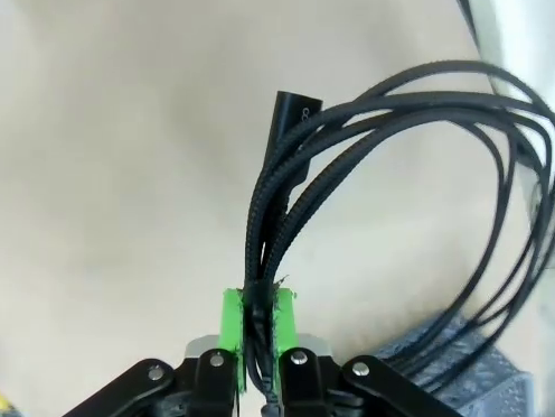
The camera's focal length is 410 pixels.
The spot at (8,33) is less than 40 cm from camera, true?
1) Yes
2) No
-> 1
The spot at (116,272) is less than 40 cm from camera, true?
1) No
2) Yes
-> 2
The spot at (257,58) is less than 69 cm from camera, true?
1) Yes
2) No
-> 1
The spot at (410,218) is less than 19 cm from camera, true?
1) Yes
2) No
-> 2
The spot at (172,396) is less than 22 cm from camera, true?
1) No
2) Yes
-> 2
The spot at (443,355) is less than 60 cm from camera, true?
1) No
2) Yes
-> 2
